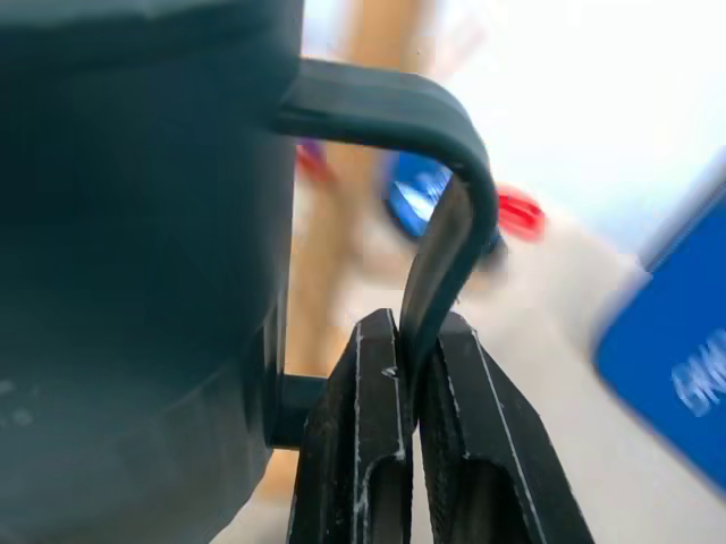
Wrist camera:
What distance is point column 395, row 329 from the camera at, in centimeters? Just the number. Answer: 7.9
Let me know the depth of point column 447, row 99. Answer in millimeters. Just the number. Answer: 62
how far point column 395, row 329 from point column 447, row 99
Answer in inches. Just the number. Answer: 1.5
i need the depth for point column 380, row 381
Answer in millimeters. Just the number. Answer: 68
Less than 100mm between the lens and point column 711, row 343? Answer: No.
